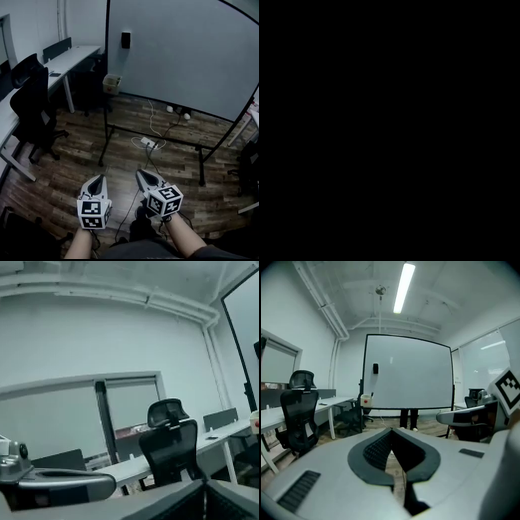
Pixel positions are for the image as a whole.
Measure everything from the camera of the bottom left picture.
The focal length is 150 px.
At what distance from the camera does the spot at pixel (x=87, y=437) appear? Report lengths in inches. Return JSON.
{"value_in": 76.5}

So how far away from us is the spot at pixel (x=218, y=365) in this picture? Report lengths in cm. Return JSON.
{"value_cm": 253.1}

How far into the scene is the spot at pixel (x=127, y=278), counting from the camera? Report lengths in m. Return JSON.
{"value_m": 2.386}

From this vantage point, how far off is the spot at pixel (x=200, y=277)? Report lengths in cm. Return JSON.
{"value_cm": 242.4}

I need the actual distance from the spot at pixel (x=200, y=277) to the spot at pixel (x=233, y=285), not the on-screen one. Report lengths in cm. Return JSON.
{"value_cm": 66.5}

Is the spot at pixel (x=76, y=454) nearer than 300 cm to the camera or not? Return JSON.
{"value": true}

